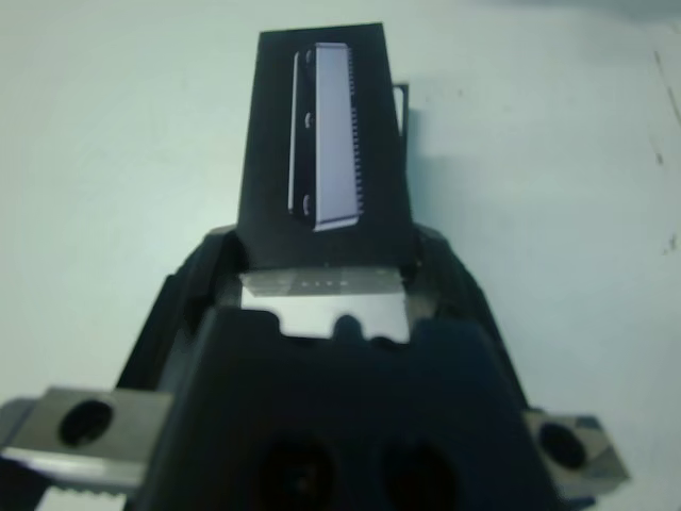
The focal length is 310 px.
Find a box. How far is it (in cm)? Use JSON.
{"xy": [325, 204], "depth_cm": 10.2}
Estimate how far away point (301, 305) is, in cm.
19.9
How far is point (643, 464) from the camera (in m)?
0.141
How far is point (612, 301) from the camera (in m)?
0.161
